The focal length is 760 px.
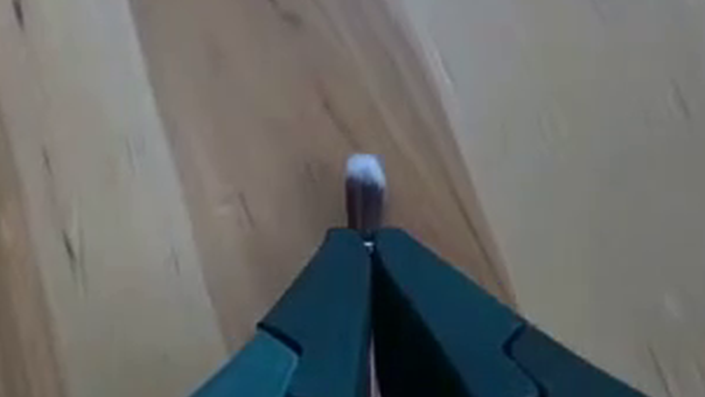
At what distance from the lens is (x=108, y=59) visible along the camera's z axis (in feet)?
0.40

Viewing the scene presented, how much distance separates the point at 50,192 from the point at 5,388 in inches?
1.24

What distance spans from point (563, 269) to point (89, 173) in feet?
0.25

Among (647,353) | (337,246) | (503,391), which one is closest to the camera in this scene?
(503,391)

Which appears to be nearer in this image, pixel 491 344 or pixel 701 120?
pixel 491 344

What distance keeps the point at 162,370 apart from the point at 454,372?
0.07m

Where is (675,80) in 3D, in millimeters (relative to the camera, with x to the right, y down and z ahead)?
(51, -19, 121)

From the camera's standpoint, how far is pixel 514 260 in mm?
119

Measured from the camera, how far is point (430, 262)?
92mm

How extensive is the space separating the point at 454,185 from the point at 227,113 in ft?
0.12

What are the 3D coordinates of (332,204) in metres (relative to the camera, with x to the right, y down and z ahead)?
(-0.003, 0.001, 0.120)

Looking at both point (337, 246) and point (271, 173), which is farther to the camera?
point (271, 173)

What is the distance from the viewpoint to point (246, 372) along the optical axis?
6.5 cm

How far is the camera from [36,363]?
4.69 inches

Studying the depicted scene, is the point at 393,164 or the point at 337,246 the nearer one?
the point at 337,246

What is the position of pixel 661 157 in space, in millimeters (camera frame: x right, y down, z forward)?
(48, -7, 120)

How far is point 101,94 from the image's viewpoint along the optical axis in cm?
12.3

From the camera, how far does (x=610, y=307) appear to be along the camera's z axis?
0.12 meters

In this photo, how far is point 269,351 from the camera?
0.07 meters

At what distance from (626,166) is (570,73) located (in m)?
0.02

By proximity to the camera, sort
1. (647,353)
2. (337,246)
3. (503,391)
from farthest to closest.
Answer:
(647,353) → (337,246) → (503,391)

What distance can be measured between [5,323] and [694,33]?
119mm

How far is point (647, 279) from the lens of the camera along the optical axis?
11.8 centimetres
